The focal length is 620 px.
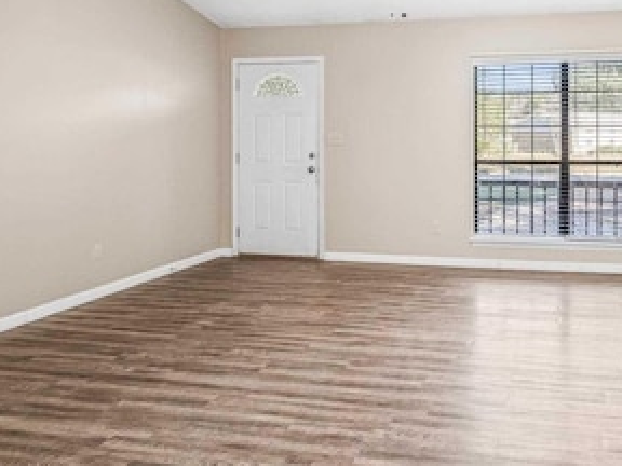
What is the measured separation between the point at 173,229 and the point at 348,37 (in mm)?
2482

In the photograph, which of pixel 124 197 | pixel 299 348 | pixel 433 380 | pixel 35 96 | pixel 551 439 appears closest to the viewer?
pixel 551 439

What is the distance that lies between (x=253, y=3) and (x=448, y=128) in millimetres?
2194

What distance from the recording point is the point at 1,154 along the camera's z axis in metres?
4.46

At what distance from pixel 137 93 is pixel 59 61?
854 mm

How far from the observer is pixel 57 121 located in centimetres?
483

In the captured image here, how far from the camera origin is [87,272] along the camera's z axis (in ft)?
17.3

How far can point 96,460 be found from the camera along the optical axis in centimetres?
275

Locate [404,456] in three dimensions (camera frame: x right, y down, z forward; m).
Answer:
(0.39, 0.86, 2.53)

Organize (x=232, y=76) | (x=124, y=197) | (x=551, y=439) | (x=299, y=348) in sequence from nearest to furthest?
(x=551, y=439)
(x=299, y=348)
(x=124, y=197)
(x=232, y=76)

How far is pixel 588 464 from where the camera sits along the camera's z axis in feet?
7.62

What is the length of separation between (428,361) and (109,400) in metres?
1.59

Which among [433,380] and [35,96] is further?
[35,96]

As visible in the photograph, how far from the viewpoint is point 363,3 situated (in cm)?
553

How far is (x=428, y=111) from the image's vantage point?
5.86 m

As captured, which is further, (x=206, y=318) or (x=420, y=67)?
(x=420, y=67)

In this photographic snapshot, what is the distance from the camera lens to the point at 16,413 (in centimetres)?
327

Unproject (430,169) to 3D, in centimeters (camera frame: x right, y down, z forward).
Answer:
(118, -63, 593)

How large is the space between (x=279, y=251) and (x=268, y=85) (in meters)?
1.74

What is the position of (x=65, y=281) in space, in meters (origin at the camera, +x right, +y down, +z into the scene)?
(-1.71, 0.30, 5.09)

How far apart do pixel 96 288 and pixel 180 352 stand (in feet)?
5.48

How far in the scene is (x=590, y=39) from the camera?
5.13 m

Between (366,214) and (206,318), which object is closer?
(206,318)
